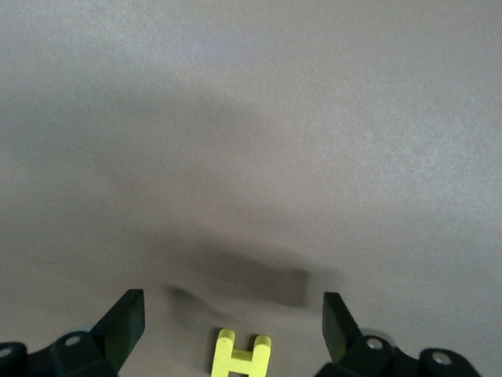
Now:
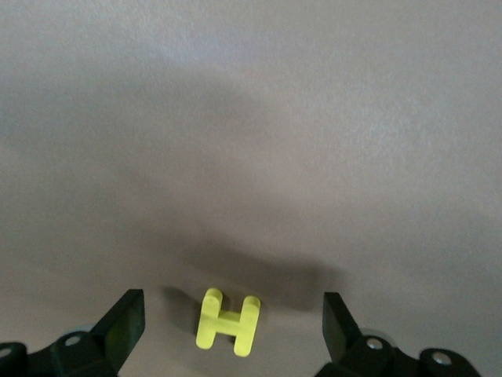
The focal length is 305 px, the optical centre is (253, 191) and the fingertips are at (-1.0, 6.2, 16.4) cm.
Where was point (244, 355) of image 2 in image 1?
out of view
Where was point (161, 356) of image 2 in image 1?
out of view
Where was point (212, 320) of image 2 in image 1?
[226, 359]
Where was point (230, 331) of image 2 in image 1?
[242, 370]
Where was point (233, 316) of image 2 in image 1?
[245, 354]
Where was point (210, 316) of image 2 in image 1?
[224, 356]
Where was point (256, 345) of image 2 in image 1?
out of view
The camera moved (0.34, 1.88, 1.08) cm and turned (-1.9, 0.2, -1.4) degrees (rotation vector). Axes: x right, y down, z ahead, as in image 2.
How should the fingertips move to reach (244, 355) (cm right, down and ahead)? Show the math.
Same point in image 1: out of view, so can't triangulate
Depth ~ 15.6 cm
Right of the camera = (x - centre x) * depth / focal length = (244 - 253) * 15.6 / 305 = -0.5 cm
Down from the camera = (y - centre y) * depth / focal length = (355 - 191) * 15.6 / 305 = 8.4 cm
From the fingertips = (right, down, depth) - fingertips = (-0.5, 8.4, 15.6) - (-1.0, 6.2, 16.4) = (0.5, 2.2, -0.8) cm
If I closed now, would that point be between the fingertips? no
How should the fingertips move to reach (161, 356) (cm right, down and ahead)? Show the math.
Same point in image 1: out of view, so can't triangulate
Depth ~ 16.8 cm
Right of the camera = (x - centre x) * depth / focal length = (161 - 253) * 16.8 / 305 = -5.1 cm
Down from the camera = (y - centre y) * depth / focal length = (356 - 191) * 16.8 / 305 = 9.1 cm
From the fingertips = (right, down, depth) - fingertips = (-5.1, 9.1, 16.8) - (-1.0, 6.2, 16.4) = (-4.1, 2.9, 0.4) cm
If I closed now, would that point be between the fingertips? no
